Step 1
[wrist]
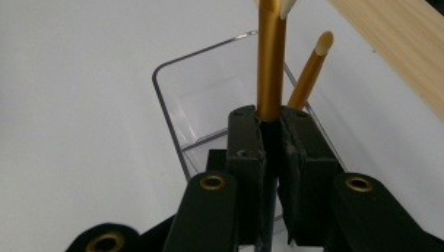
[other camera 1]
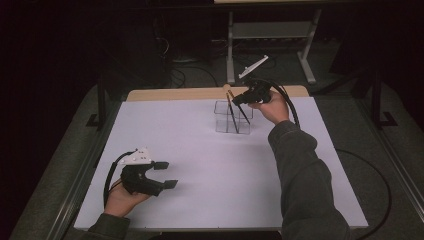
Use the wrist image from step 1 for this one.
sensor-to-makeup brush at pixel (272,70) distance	9.2 cm.
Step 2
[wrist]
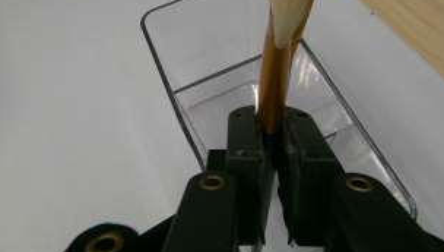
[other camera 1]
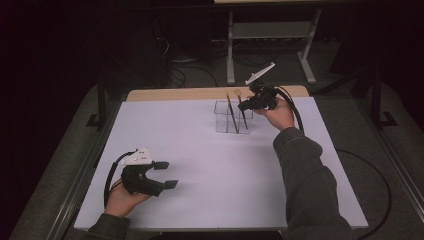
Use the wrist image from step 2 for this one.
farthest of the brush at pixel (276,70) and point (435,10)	Point (435,10).
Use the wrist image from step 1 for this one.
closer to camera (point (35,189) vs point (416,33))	Point (35,189).
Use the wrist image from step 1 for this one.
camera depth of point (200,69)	16.5 cm.
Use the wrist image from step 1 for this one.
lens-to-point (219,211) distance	6.3 cm.
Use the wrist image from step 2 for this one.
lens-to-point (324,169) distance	7.3 cm.
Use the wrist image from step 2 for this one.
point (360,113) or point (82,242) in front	Point (82,242).
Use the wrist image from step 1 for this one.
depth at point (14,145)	26.3 cm.
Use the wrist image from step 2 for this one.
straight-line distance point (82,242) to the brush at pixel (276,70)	6.2 cm.
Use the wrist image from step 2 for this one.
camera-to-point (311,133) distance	8.6 cm.
